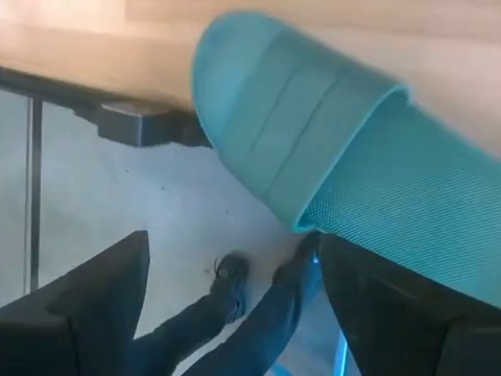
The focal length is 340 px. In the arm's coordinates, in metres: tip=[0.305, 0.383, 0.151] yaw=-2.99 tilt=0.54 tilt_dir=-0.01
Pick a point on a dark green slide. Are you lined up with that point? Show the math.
Dark green slide: pixel (357, 167)
Spot straight below the gripper: (317, 178)
Gap right in the image ≈ 0.018 m
Gap up in the image ≈ 0.005 m
Image right, in the arm's axes = (cos(yaw), sin(yaw)) = (cos(-2.99), sin(-2.99)) = (-0.989, -0.151)
Image up, in the arm's axes = (-sin(yaw), cos(yaw)) = (0.151, -0.989)
Move = gap right × image right + gap up × image up = 0.018 × (-0.989, -0.151) + 0.005 × (0.151, -0.989) = (-0.017, -0.008) m
Target = tip + move = (0.305, 0.383) + (-0.017, -0.008) = (0.288, 0.375) m
Distance to move = √((-0.017)² + (-0.008)²) = 0.019 m
Lined up (within 0.02 m)? 0.019 < 0.02, so yes
